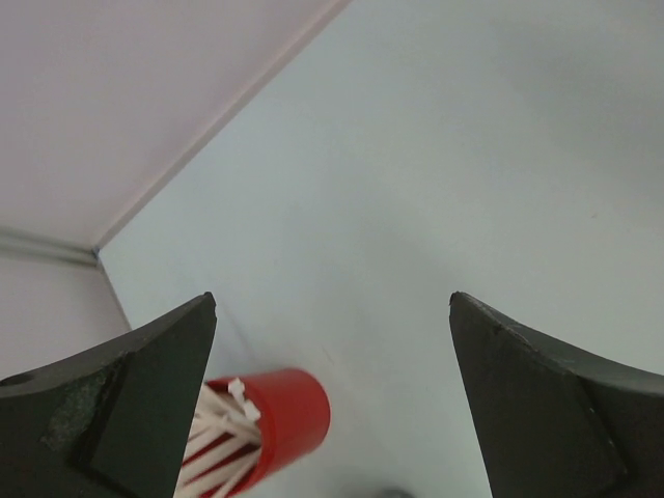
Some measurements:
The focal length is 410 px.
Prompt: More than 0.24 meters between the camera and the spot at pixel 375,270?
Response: Yes

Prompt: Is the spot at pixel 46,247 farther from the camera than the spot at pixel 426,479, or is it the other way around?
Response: The spot at pixel 46,247, it's more distant.

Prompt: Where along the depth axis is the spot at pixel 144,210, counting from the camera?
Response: It's 0.666 meters away.

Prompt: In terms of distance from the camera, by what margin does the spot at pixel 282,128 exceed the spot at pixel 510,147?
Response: by 0.124 meters

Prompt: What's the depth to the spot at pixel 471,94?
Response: 0.501 meters from the camera.

